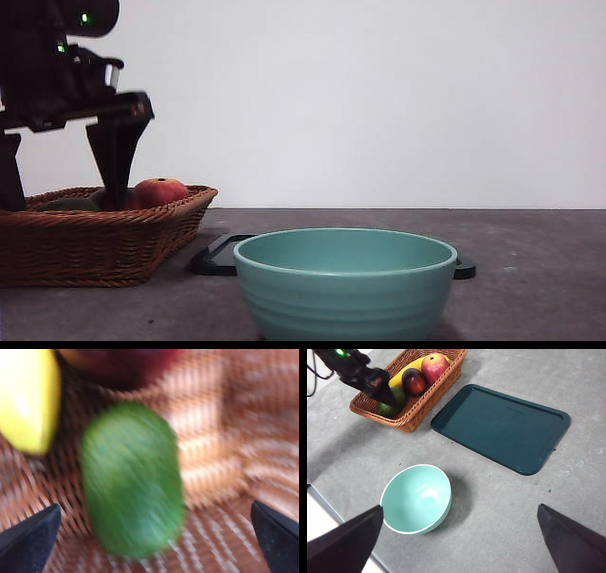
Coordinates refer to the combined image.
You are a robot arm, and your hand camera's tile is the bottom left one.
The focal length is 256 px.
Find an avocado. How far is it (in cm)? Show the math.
Pixel: (131, 482)
Edge pixels: (121, 403), (143, 558)
Apparent size = √((143 − 121)² + (558 − 403)²) = 157 px
True size ≈ 7.7 cm
Distance from the camera = focal length × true size ÷ apparent size = 256 × 7.7 ÷ 157 = 12.6 cm
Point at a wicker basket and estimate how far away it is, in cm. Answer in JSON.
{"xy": [226, 425], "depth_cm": 18.4}
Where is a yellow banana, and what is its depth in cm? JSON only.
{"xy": [17, 386], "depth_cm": 12.0}
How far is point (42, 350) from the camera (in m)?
0.124
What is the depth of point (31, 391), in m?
0.122
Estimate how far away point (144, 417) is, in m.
0.122
